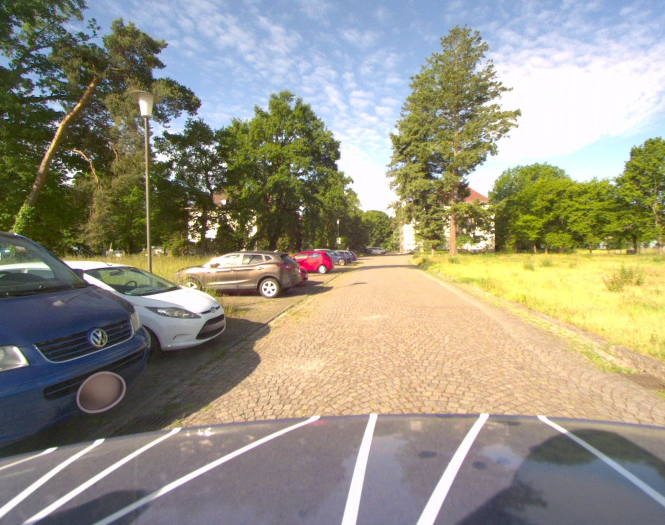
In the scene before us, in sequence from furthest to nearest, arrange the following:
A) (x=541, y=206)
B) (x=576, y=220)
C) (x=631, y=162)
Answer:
(x=541, y=206) > (x=576, y=220) > (x=631, y=162)

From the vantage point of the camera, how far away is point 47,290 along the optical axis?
405 cm

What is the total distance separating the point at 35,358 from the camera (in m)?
2.85

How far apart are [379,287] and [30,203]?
90.8 ft

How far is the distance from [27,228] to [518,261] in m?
38.5

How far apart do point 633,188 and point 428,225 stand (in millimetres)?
21274

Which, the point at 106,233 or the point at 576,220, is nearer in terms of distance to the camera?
the point at 106,233

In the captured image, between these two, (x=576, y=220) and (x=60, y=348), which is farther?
(x=576, y=220)

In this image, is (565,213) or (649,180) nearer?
(649,180)

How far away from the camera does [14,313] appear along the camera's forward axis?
3.26 metres

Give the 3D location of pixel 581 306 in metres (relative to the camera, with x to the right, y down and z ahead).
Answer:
(6.48, 1.16, 7.76)

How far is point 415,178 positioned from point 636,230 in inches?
954

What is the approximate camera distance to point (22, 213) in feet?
87.5

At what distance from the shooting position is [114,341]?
3.55m

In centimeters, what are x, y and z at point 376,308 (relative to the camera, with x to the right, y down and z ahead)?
(130, 128, 904)

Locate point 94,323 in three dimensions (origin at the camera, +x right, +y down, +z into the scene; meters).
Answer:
(-2.29, 0.59, 3.58)

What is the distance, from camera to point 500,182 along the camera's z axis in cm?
6293

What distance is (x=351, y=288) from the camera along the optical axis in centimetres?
1381

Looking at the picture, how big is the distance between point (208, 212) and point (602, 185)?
4930 cm

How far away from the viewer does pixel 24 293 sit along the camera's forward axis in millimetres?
3635

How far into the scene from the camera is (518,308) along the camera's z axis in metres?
8.16

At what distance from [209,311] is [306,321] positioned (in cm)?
268

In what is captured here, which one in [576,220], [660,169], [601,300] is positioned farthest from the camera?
[576,220]
